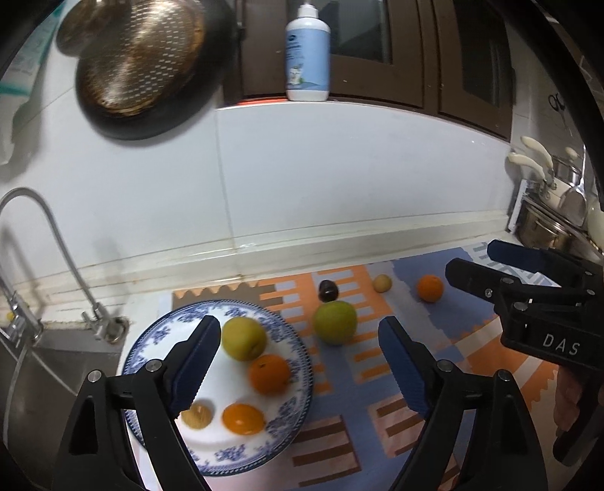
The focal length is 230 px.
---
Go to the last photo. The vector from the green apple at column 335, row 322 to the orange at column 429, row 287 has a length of 0.150 meters.
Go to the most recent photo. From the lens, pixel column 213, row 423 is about 0.165 meters away.
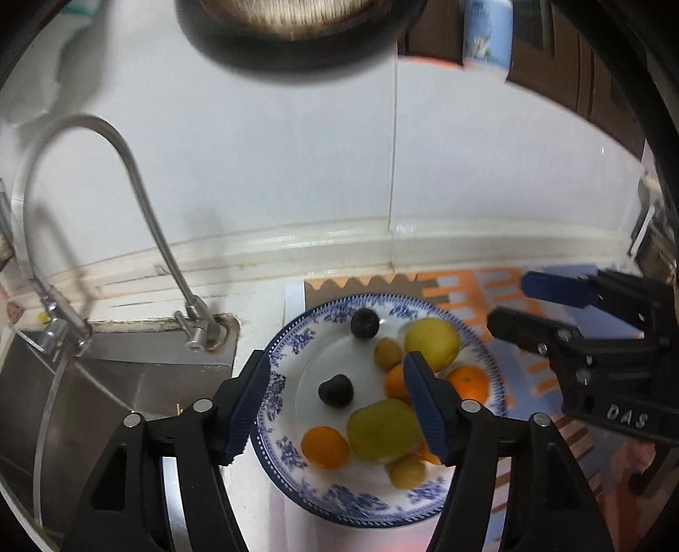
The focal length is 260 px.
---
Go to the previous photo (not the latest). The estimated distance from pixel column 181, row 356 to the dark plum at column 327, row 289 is 0.231 meters.
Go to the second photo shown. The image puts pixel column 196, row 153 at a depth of 0.214 meters.
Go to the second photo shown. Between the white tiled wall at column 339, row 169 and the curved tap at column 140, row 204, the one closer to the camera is the curved tap.
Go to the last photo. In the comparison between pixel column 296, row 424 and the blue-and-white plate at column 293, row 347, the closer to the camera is pixel column 296, row 424.
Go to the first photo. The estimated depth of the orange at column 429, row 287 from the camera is 0.276 meters.
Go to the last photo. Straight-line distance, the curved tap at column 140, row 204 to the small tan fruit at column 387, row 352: 0.236 meters.
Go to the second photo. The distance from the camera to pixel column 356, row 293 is 0.282 meters.
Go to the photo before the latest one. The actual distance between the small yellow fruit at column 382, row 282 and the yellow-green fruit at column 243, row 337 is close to 0.198 meters.
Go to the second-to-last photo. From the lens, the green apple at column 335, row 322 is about 0.227 meters away.
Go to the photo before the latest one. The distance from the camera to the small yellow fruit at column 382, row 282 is 0.305 meters.
